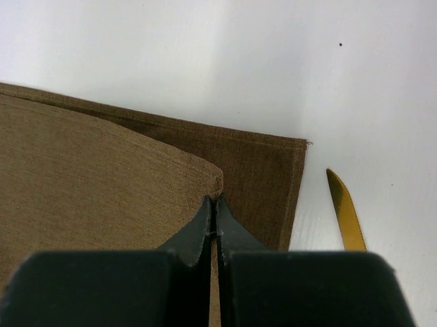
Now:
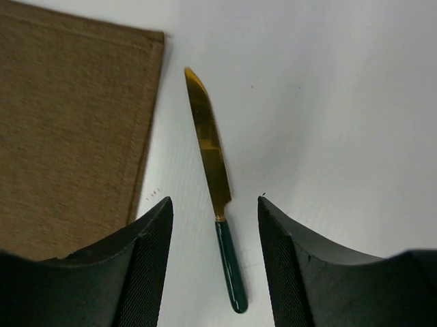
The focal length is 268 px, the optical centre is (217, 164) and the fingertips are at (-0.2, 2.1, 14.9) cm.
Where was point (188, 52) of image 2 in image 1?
[328, 156]
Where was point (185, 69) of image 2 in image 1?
[326, 169]
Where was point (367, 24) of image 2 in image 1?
out of view
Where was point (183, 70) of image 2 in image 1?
[325, 170]
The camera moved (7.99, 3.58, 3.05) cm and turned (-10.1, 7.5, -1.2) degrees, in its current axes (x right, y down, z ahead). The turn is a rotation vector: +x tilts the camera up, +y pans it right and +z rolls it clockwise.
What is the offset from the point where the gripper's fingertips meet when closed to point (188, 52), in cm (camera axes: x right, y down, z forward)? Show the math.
Match in image 1: (328, 156)
Lens distortion: small
With the camera's turn undone = (328, 156) rotated by (10.1, -7.5, 1.2) degrees = (291, 111)
Disparity in x = 291 - 188 = 103 px
Pixels from centre = 291 - 217 = 74 px
Depth = (focal length * move right - pixels from centre * move ahead) / disparity = (268 * 7.99 - 74 * 3.05) / 103 = (2141.32 - 225.7) / 103 = 1915.62 / 103 = 18.6 cm
Right of the camera = (x - centre x) * depth / focal length = (188 - 217) * 18.6 / 268 = -2.0 cm
Down from the camera = (y - centre y) * depth / focal length = (52 - 164) * 18.6 / 268 = -7.8 cm
Offset = (right, down, depth) - fingertips = (-2.0, -7.8, 18.6) - (-0.2, 2.1, 14.9) = (-1.8, -9.9, 3.7) cm
Between the fingers? no
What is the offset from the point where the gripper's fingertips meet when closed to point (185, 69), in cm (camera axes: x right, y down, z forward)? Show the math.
Match in image 1: (326, 169)
Lens distortion: small
With the camera's turn undone = (326, 169) rotated by (10.1, -7.5, 1.2) degrees = (288, 124)
Disparity in x = 288 - 185 = 103 px
Pixels from centre = 288 - 217 = 71 px
Depth = (focal length * move right - pixels from centre * move ahead) / disparity = (268 * 7.99 - 71 * 3.05) / 103 = (2141.32 - 216.55) / 103 = 1924.77 / 103 = 18.7 cm
Right of the camera = (x - centre x) * depth / focal length = (185 - 217) * 18.7 / 268 = -2.2 cm
Down from the camera = (y - centre y) * depth / focal length = (69 - 164) * 18.7 / 268 = -6.6 cm
Offset = (right, down, depth) - fingertips = (-2.2, -6.6, 18.7) - (-0.2, 2.1, 14.9) = (-2.0, -8.7, 3.8) cm
Between the fingers? no
